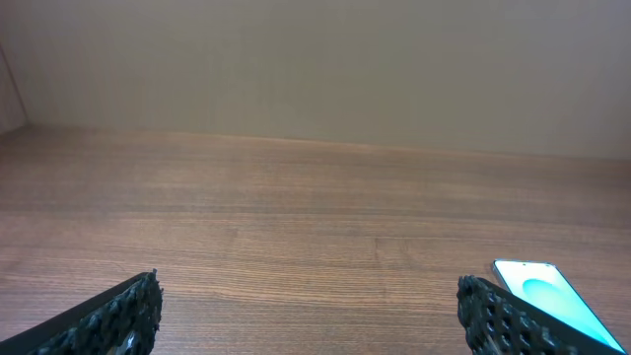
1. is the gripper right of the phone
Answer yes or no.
No
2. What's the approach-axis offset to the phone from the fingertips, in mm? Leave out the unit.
182
